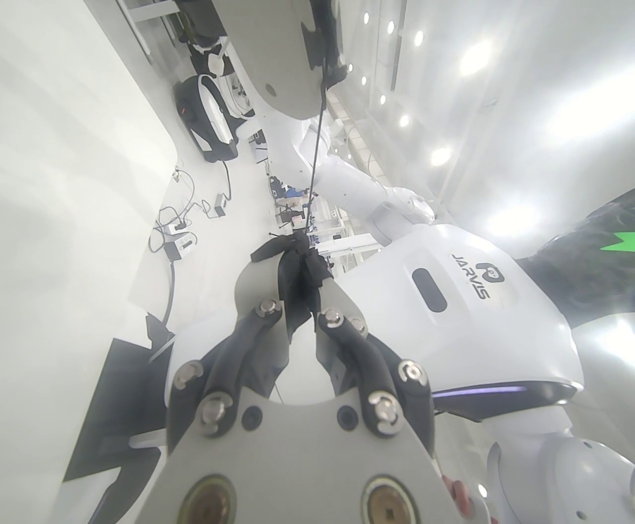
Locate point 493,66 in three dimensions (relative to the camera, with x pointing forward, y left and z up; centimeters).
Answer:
(330.3, -281.5, 289.0)

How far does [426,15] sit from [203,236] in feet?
18.619

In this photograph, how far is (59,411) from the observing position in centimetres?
25.8

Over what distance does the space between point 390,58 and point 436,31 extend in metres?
1.331

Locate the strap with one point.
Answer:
(315,149)

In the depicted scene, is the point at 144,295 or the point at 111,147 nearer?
the point at 111,147

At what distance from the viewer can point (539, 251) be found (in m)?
0.392

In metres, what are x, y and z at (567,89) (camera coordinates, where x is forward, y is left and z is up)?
(2.667, -3.161, 2.060)

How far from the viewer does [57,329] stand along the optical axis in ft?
0.893

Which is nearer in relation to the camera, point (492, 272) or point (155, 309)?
point (492, 272)

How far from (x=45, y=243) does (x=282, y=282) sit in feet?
1.181

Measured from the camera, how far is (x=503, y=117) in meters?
3.362

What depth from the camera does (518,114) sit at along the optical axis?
318.0 cm

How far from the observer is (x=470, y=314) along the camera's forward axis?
27.8 cm

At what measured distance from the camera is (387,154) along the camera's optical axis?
5851 millimetres

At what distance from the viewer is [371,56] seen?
5.406 meters

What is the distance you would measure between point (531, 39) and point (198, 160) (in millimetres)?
4432

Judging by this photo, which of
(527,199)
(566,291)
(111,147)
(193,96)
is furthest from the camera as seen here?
(527,199)
